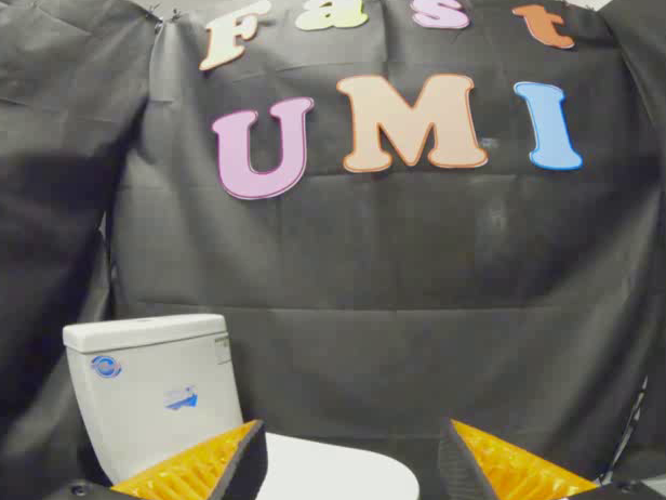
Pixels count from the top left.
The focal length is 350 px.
the depth at pixel (382, 352), in inches? Answer: 30.9 inches
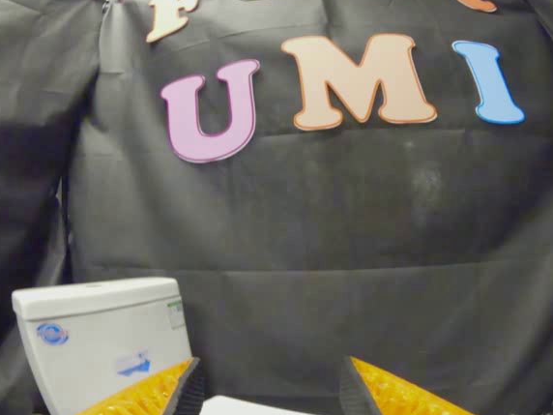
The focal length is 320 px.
the depth at the black cloth wall at (330, 221), in inches? Answer: 27.9 inches
